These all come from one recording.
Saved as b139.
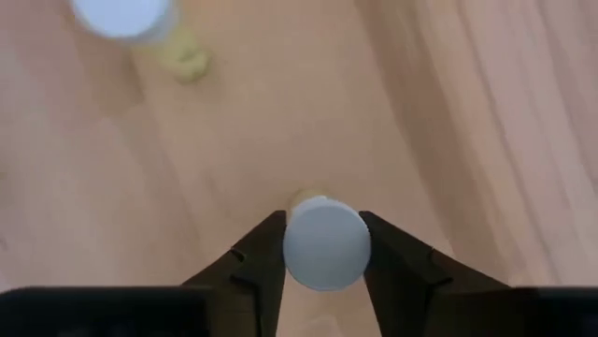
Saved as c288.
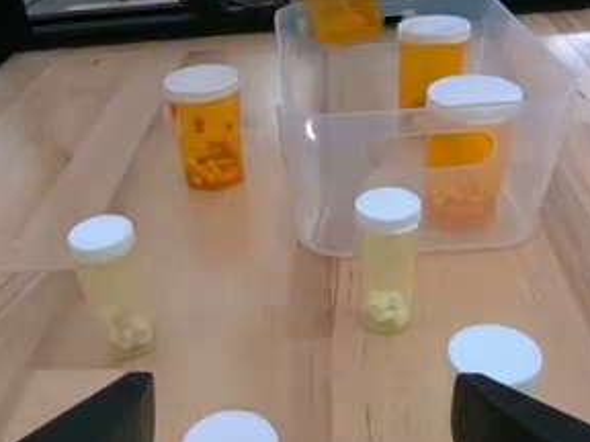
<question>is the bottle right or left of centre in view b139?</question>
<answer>left</answer>
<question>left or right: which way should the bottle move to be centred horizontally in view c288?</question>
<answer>right</answer>
